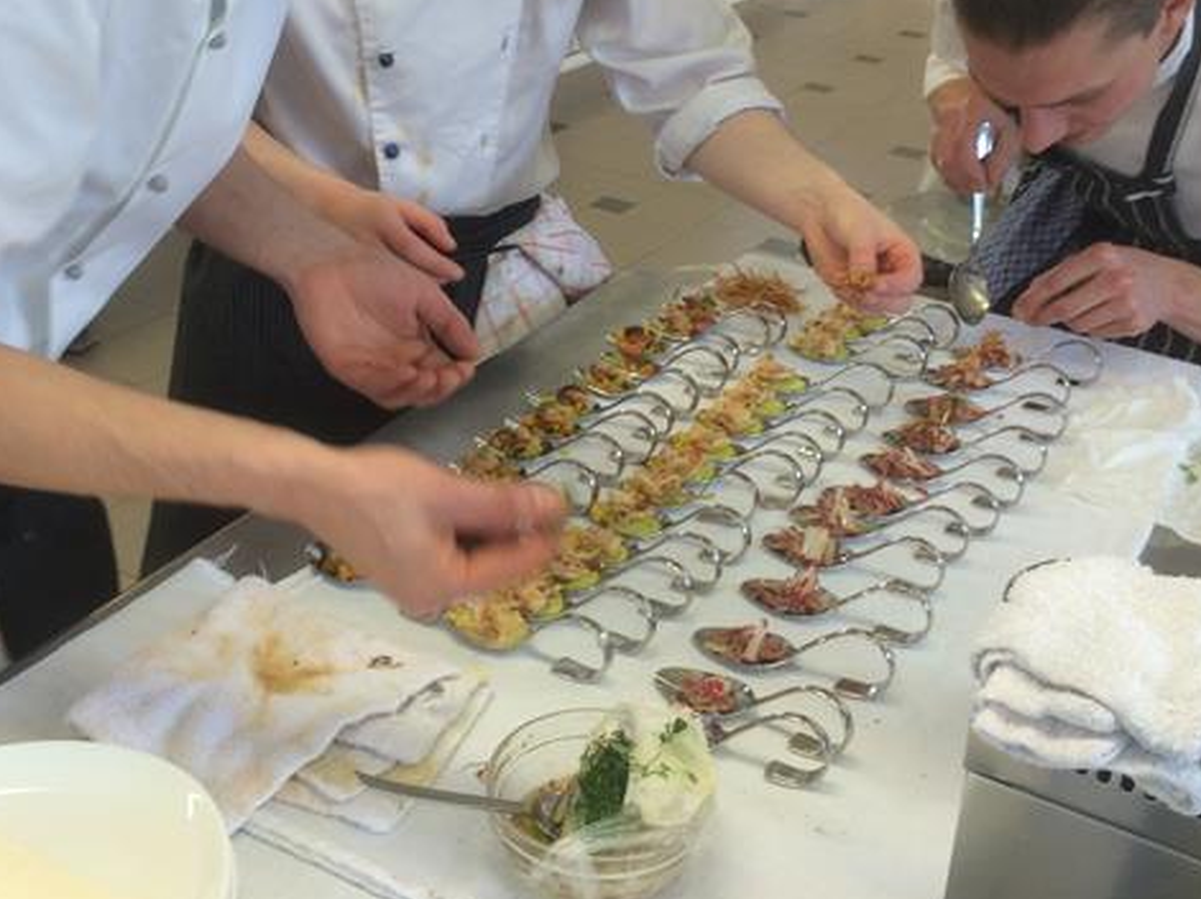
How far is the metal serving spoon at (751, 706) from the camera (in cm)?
99.9
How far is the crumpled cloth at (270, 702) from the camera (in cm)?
95.7
